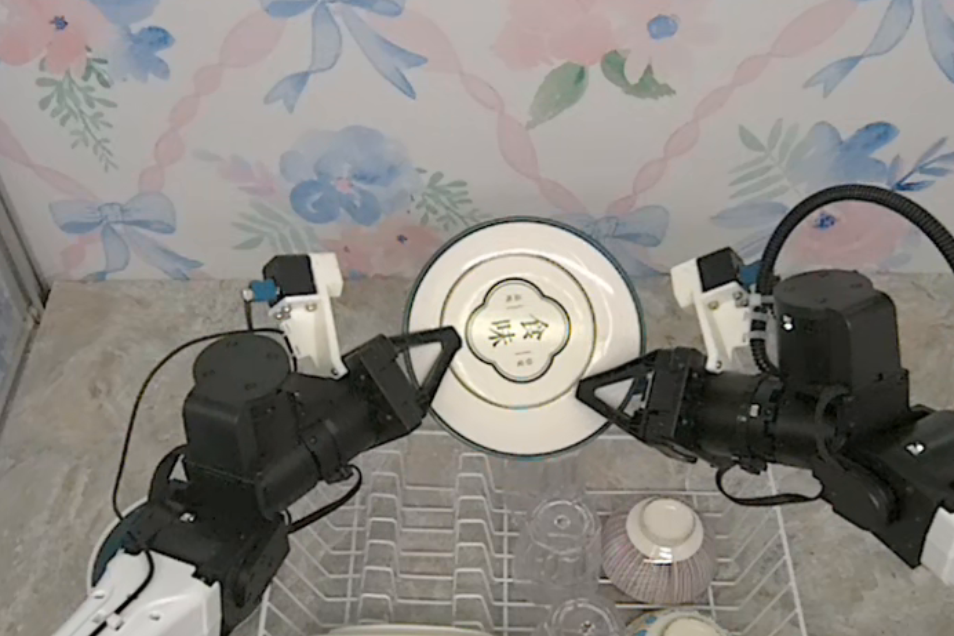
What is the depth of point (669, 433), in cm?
66.5
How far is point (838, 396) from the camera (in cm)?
59.5
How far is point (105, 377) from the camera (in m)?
1.149
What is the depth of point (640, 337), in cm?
76.0
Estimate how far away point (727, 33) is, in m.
1.006
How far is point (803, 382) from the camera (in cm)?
61.9
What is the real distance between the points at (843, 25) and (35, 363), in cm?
93.0
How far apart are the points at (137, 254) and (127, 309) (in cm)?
6.8
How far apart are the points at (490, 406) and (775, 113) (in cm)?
52.9
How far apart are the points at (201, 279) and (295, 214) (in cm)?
15.3
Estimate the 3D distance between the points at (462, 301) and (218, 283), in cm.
55.5
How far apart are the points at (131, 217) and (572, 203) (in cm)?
50.7
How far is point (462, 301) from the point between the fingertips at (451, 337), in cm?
2.8
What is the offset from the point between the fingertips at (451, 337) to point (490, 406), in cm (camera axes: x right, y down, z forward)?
2.9, 5.1, -0.8
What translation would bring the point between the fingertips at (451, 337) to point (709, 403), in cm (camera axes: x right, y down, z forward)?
17.1, 4.9, -9.1
